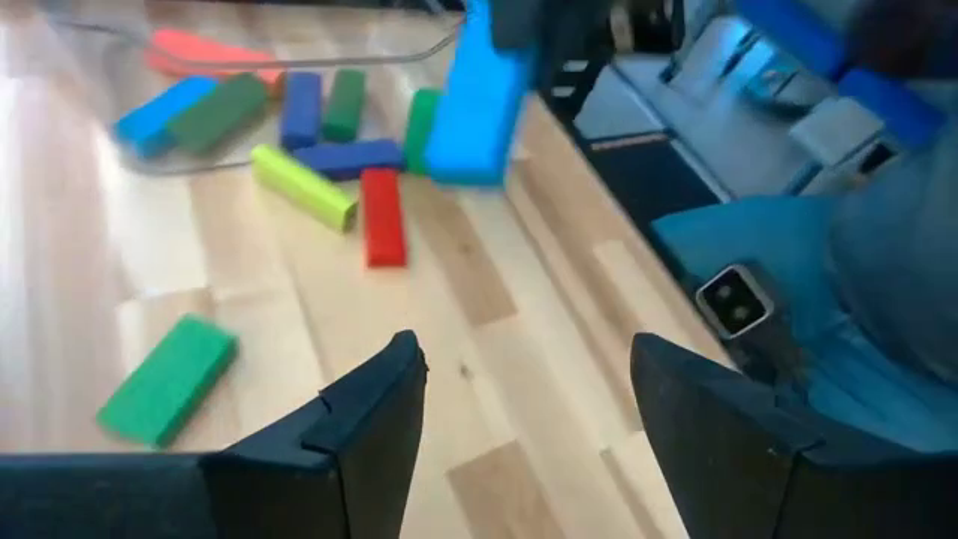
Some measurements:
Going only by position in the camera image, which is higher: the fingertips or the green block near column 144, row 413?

the fingertips

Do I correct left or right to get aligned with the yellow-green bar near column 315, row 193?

left

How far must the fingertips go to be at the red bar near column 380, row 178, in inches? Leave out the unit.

10.2

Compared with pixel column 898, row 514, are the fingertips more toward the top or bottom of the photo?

top

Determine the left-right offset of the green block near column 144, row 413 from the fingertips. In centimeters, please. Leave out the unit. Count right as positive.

-16.4

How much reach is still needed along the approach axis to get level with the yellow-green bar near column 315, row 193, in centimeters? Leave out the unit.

20.9

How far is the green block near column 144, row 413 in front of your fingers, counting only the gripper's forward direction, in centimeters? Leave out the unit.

8.5

